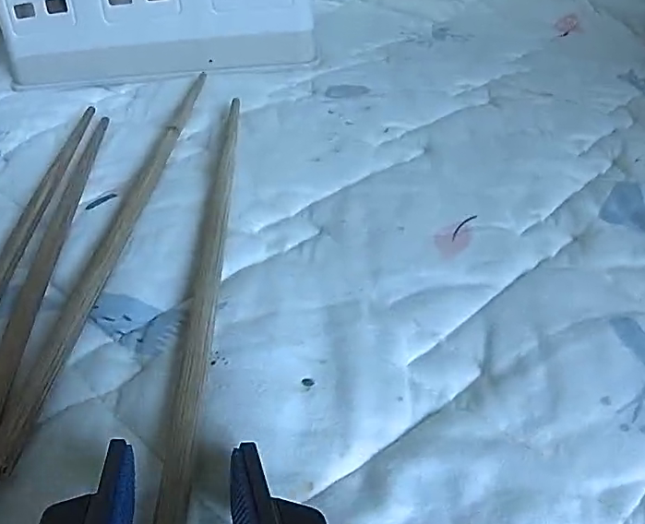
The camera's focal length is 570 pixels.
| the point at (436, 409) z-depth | 14.3 cm |
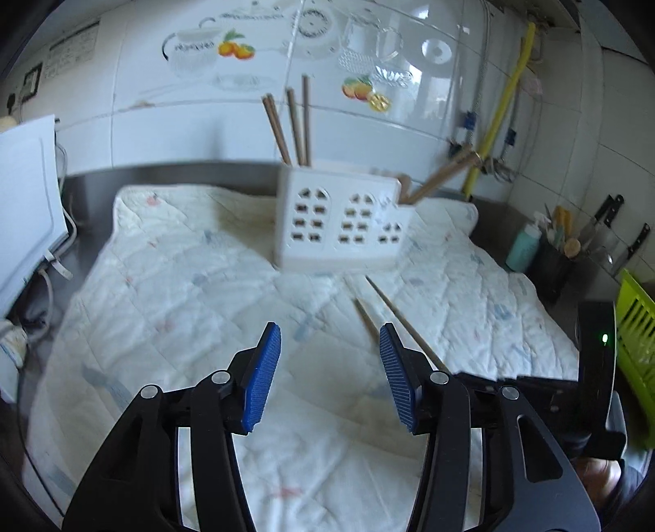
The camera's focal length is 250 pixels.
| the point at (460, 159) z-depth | 28.4 cm |
